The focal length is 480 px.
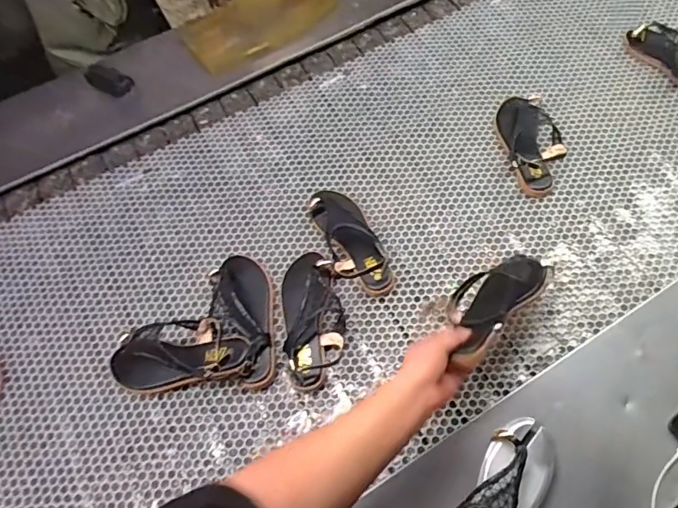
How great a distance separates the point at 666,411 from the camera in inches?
24.88

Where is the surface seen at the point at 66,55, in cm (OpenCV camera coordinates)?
(-83.9, -61.7, 167.0)

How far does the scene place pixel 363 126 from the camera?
1.03 meters

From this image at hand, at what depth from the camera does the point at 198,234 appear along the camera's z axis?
957mm

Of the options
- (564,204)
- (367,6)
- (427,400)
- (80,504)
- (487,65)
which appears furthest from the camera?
(367,6)

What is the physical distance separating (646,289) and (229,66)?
96.2cm

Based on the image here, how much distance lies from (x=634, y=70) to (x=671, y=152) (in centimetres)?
22.8

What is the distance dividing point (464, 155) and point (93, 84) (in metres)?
0.81

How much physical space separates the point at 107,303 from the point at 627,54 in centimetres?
117.6

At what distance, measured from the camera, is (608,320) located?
0.73m

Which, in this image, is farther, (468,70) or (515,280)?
(468,70)

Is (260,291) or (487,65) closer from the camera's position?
(260,291)

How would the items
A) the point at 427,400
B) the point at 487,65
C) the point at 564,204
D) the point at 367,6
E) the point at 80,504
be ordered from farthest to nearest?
the point at 367,6
the point at 487,65
the point at 564,204
the point at 80,504
the point at 427,400

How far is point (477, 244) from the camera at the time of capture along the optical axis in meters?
0.84

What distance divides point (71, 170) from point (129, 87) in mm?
224

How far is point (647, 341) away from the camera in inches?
26.85

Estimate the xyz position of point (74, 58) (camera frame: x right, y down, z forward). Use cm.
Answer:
(-85.9, -64.2, 176.1)

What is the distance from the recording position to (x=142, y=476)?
759 millimetres

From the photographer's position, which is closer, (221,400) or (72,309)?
(221,400)

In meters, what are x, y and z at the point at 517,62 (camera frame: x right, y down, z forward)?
(0.405, -0.430, 1.056)

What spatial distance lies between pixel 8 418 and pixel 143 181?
48.0 cm

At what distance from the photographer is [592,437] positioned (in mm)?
634

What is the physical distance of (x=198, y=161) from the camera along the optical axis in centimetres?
105.0
